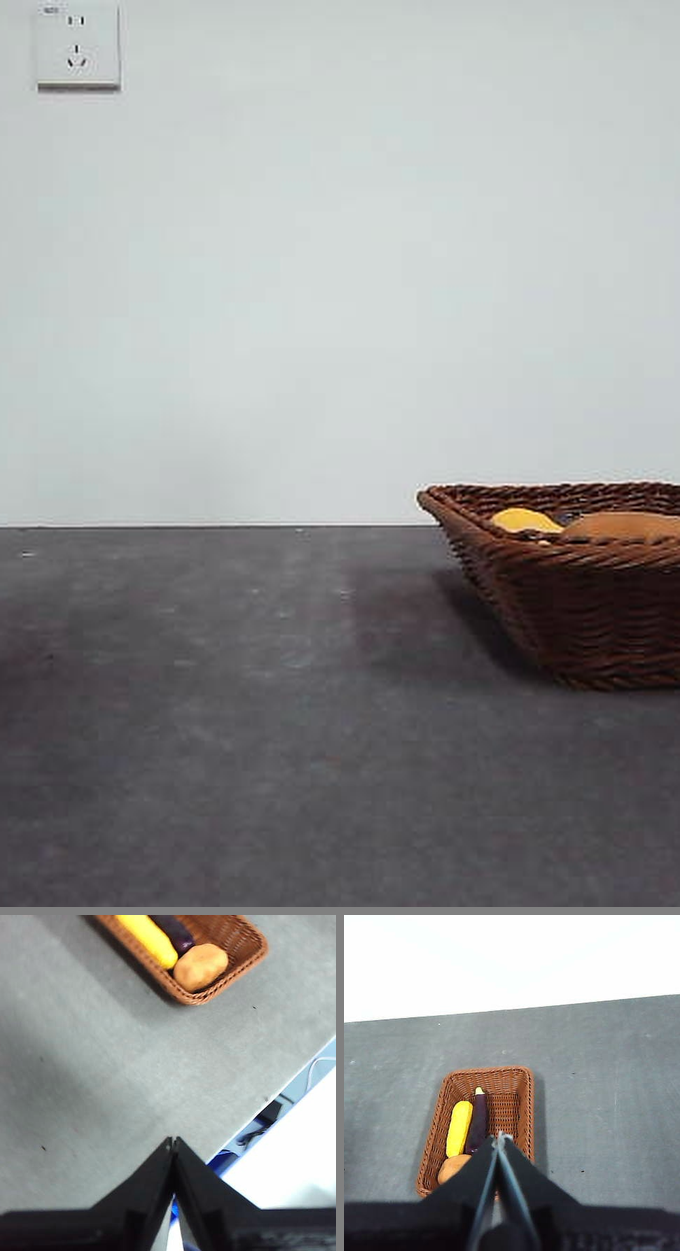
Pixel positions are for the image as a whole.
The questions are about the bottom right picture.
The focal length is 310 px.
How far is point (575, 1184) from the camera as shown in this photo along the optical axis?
21.30 inches

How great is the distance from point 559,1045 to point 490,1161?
0.698 meters

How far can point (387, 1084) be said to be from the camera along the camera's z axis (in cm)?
75.5

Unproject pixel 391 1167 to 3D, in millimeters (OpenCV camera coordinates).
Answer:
(-231, 161, 599)

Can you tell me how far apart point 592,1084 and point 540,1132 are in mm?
166

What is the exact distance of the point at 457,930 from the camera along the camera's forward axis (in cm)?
76.1

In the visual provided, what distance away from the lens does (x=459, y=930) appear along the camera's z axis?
0.760m

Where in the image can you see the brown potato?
[452, 1168]

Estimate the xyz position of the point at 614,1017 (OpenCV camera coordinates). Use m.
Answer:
(0.266, -0.170, 0.830)

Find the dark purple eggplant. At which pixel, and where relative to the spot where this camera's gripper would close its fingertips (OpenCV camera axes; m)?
[477, 1122], offset (-0.059, 0.049, 0.457)

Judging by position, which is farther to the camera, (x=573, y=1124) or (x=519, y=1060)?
(x=519, y=1060)

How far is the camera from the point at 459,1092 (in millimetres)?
675

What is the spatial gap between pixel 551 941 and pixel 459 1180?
78.3cm

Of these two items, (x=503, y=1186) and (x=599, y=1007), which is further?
(x=599, y=1007)

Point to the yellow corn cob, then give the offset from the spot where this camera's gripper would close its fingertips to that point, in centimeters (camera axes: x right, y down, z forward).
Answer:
(458, 1128), offset (-9.4, 5.9, 44.2)

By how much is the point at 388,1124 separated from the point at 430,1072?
164mm

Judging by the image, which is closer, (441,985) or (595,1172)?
(595,1172)

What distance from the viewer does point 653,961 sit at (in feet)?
2.613

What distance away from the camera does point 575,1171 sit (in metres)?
0.556

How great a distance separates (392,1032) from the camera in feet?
2.949
